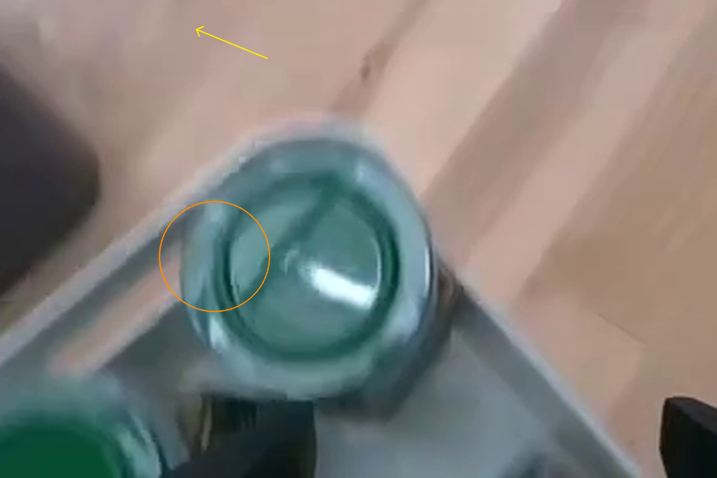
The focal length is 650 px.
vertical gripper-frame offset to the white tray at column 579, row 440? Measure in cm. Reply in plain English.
Looking through the wrist camera, the vertical separation between the gripper's forward line and the white tray at column 579, row 440 is 5.8 cm down.

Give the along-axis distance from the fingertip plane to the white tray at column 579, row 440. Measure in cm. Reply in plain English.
Depth-wise, along the approach, the white tray at column 579, row 440 lies in front of the fingers by 9.3 cm.

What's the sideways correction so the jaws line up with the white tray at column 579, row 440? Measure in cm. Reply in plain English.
The lateral offset of the white tray at column 579, row 440 from the gripper fingertips is 4.2 cm right.

